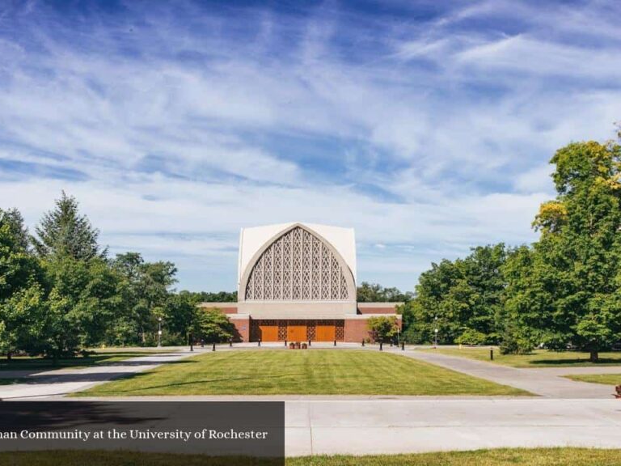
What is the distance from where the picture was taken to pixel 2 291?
3145 centimetres

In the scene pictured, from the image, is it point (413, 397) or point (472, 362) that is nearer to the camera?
point (413, 397)

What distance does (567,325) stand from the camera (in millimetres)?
40781

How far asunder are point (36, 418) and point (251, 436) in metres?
6.23

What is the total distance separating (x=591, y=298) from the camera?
40031 millimetres

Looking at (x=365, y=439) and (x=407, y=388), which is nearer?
(x=365, y=439)

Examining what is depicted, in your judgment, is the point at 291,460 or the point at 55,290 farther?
the point at 55,290

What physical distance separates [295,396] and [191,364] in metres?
21.7

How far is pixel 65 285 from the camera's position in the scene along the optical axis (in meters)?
47.0

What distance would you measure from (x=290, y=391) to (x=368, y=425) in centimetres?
864

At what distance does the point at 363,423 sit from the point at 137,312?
210ft

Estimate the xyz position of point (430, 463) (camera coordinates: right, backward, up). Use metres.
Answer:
(2.05, -12.09, -3.93)

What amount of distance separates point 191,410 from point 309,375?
46.4 feet

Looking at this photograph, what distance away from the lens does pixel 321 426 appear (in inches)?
661

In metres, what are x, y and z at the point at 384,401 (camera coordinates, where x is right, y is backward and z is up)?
(2.31, -22.08, -5.26)

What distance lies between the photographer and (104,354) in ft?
203

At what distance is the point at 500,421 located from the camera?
17.3 m

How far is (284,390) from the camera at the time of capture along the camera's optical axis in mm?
25984

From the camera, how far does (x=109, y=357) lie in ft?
181

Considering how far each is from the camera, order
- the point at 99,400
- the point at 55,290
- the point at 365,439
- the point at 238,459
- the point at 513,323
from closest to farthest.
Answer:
the point at 238,459 → the point at 365,439 → the point at 99,400 → the point at 55,290 → the point at 513,323

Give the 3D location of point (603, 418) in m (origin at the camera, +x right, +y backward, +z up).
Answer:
(7.39, -17.86, -4.68)

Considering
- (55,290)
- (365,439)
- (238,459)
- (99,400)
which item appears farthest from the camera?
(55,290)

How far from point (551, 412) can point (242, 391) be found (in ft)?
37.1
